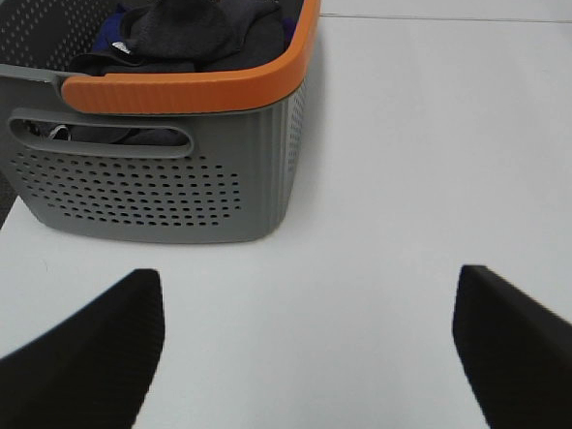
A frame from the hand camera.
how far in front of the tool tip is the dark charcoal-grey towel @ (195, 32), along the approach 36.2 centimeters
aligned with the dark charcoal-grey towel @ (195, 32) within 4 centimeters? Nope
